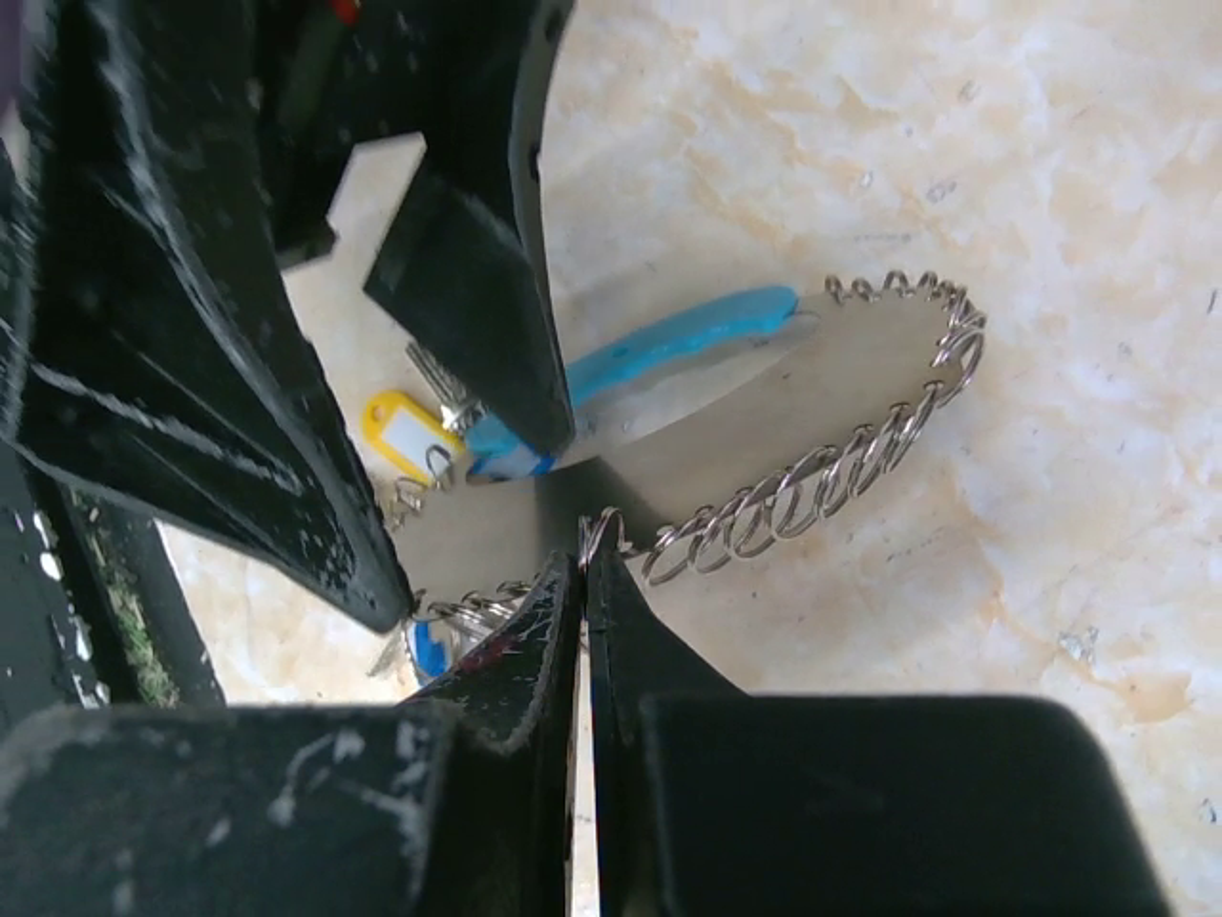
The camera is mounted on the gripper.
Before I do anything, I need to know how wide the yellow tag is. (in cm)
Answer:
2.2 cm.
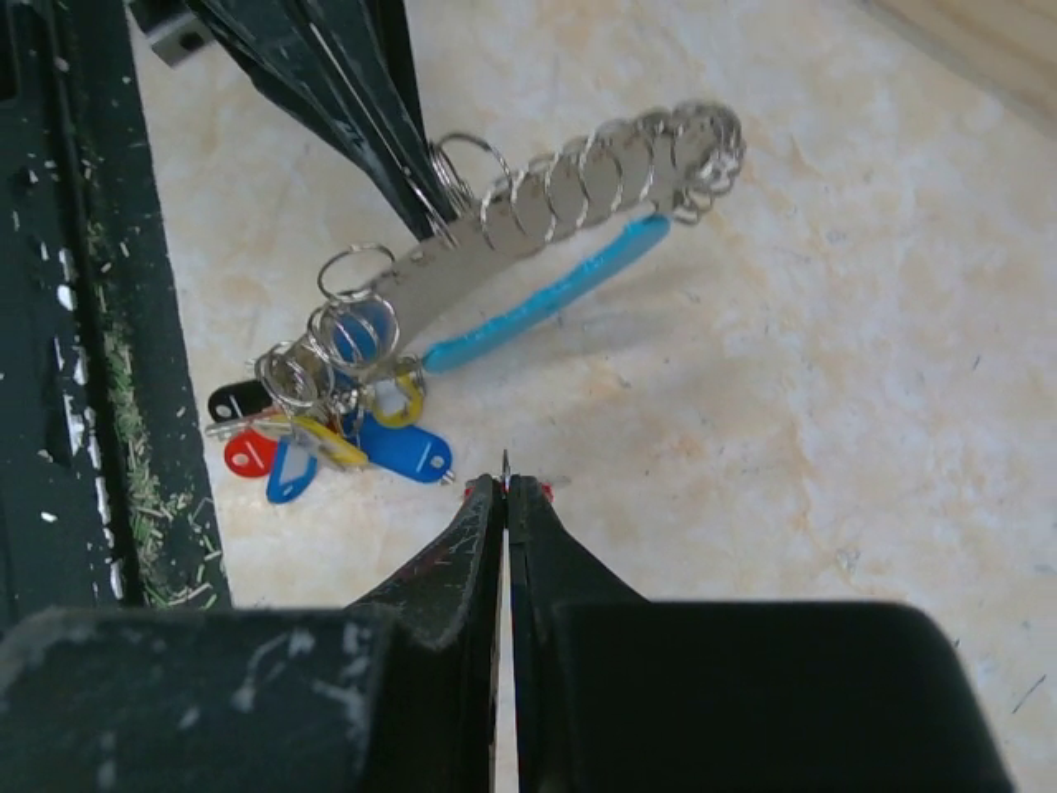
Before I do anything, I need to know how wide the red tag at pixel (248,453) is. (in cm)
Answer:
2.0 cm.
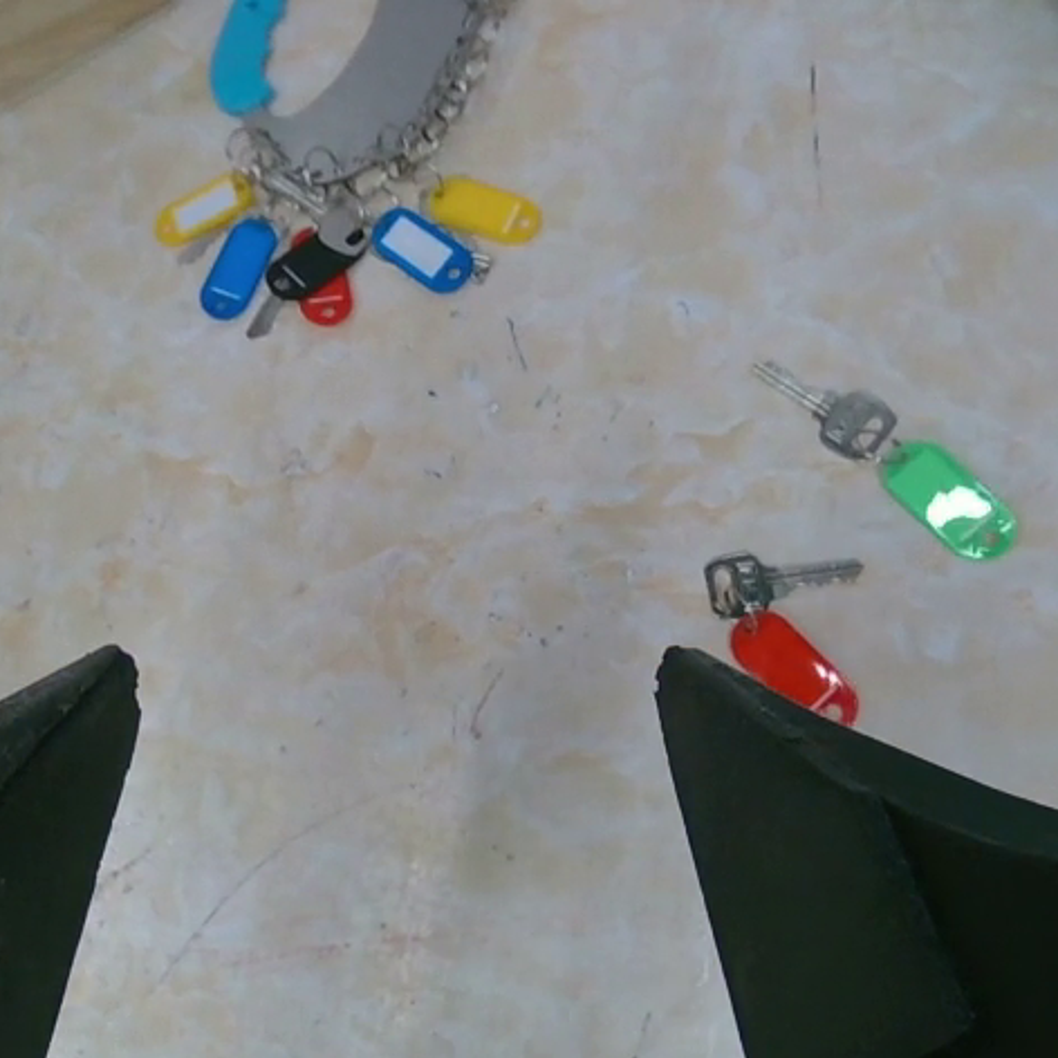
Before I do anything, I need to know how wide the green key at pixel (922,476) is.
[a] 2.2 cm [b] 1.1 cm
Answer:
a
